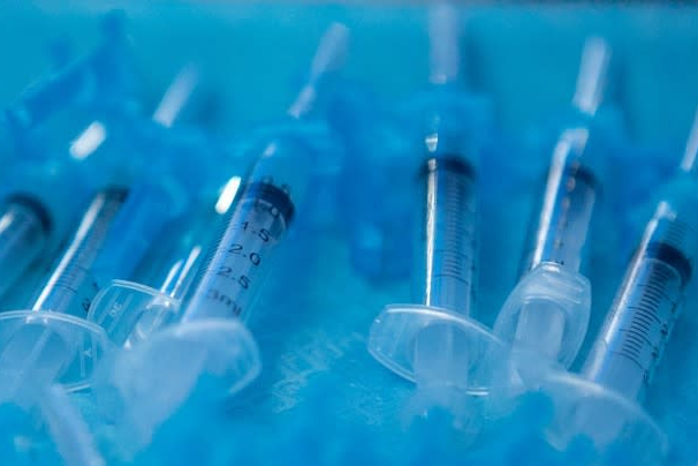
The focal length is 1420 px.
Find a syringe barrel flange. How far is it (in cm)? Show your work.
Position in the image: (190, 361)
Opposite edges: (114, 380), (258, 347)
Apparent size = sqrt((258 - 114)**2 + (380 - 347)**2) = 148 px
Actual size ~ 2.1 cm
Distance = focal length * actual size / apparent size = 1420 * 2.1 / 148 = 20.1 cm
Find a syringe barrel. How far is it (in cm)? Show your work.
Position in the image: (645, 307)
Opposite edges: (613, 390), (680, 219)
Apparent size = sqrt((680 - 613)**2 + (390 - 219)**2) = 184 px
Actual size ~ 2.9 cm
Distance = focal length * actual size / apparent size = 1420 * 2.9 / 184 = 22.4 cm
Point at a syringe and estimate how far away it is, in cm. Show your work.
Position in the image: (228, 276)
Opposite edges: (131, 449), (346, 30)
Apparent size = sqrt((346 - 131)**2 + (449 - 30)**2) = 471 px
Actual size ~ 7.2 cm
Distance = focal length * actual size / apparent size = 1420 * 7.2 / 471 = 21.7 cm
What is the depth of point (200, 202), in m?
0.25
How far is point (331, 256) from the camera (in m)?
0.25
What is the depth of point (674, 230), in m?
0.23
